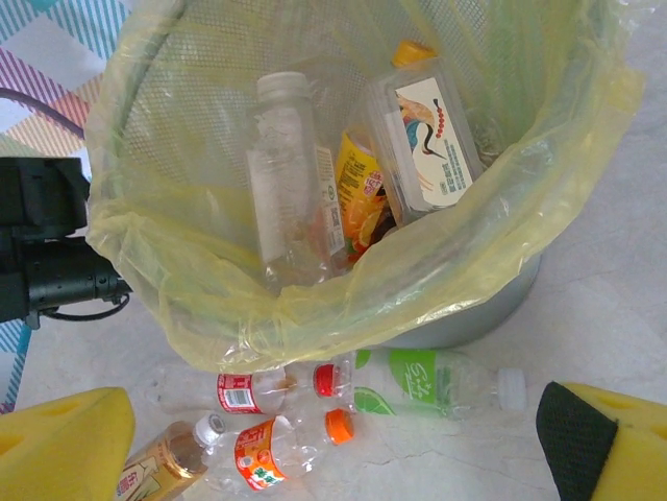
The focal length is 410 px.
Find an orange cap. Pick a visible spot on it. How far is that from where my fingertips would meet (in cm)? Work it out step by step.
Where the fingertips would meet: at (335, 406), depth ≈ 9.3 cm
Orange cap: at (339, 423), depth ≈ 38.7 cm
Ahead = object depth - fingertip depth = 38.7 - 9.3 = 29.4 cm
Right of the fingertips ≈ 0.9 cm
Down from the fingertips ≈ 12.7 cm
Straight-line distance = √(ahead² + right² + down²) = √(29.4² + 0.9² + 12.7²) = 32.0 cm
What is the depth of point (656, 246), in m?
0.339
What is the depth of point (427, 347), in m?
0.347
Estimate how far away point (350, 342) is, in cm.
14.8
